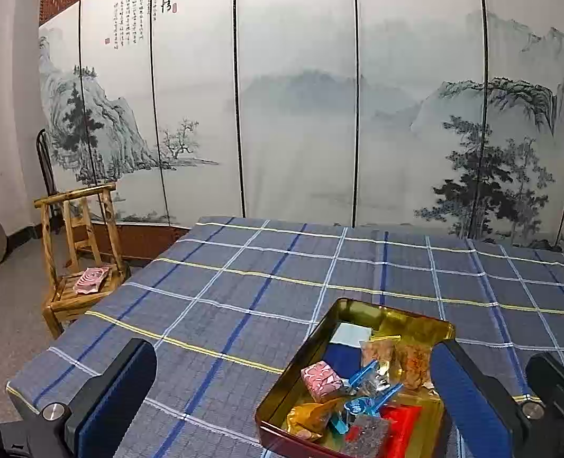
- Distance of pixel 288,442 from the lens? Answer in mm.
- 255 millimeters.
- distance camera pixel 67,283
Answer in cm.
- 118.5 centimeters.
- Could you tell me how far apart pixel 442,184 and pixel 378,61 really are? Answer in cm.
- 54.0 centimeters.
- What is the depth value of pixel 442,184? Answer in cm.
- 116.0 centimeters.
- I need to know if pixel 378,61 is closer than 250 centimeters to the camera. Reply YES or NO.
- YES.
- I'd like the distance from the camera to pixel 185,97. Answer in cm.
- 138.8 centimeters.
